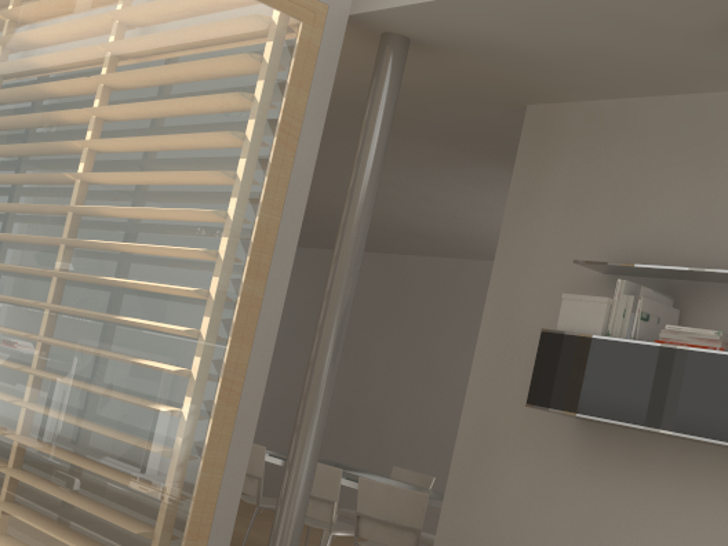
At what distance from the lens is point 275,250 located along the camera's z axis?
469 cm

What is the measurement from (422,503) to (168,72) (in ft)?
10.5

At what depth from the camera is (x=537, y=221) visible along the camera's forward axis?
534cm

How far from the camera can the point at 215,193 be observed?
451 centimetres

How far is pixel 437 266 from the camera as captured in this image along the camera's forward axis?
1153cm

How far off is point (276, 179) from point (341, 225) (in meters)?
0.36

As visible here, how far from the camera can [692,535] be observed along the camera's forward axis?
172 inches

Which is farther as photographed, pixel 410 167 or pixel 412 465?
pixel 412 465

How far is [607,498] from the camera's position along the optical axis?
15.4 ft

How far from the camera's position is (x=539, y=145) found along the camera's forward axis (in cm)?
544

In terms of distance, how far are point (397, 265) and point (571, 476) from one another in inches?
284

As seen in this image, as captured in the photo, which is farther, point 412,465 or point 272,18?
point 412,465

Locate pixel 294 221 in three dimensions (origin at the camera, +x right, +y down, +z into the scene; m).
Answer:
(-0.27, -0.20, 4.73)

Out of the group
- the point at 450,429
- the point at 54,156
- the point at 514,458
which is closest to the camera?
the point at 54,156

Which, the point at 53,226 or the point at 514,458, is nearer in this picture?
the point at 53,226

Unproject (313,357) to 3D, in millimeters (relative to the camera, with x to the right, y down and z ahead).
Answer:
(-198, 335, 4816)

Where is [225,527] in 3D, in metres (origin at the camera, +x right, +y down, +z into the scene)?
(-0.52, 0.96, 4.61)

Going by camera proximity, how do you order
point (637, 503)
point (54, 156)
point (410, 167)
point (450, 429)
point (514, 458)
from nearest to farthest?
point (54, 156) < point (637, 503) < point (514, 458) < point (410, 167) < point (450, 429)

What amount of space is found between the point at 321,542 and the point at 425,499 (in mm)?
2388

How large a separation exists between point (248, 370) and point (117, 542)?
0.80 metres

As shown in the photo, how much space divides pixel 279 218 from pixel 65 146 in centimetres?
90

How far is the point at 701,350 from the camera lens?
13.7 ft

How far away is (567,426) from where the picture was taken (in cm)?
493
